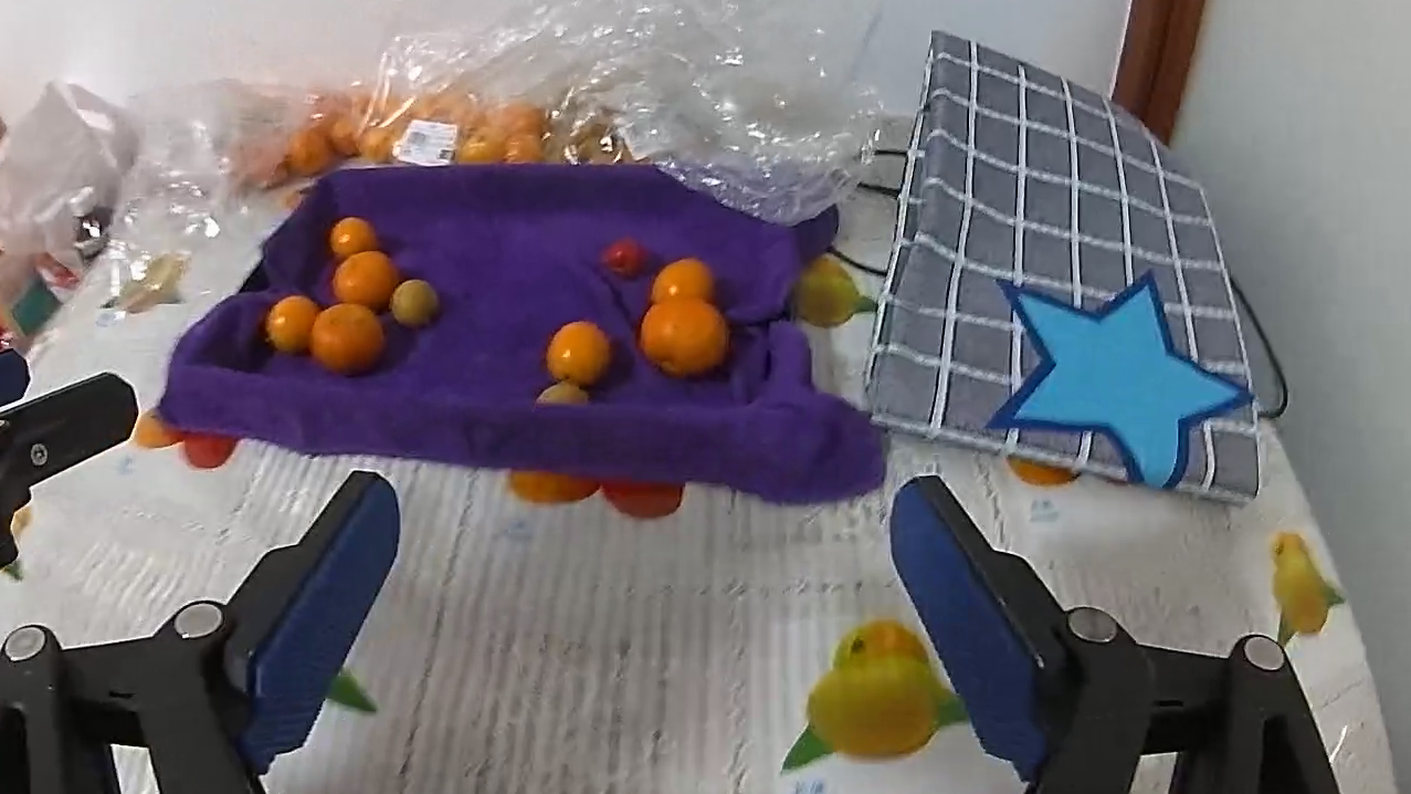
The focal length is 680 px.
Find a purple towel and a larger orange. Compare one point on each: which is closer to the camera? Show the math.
Purple towel: pixel (512, 244), depth ≈ 44.8 cm
Larger orange: pixel (684, 334), depth ≈ 33.0 cm
Depths: 33.0 < 44.8
Closer: larger orange
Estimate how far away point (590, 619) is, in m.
0.259
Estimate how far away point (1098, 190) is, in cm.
38.5
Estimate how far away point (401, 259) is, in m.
0.438
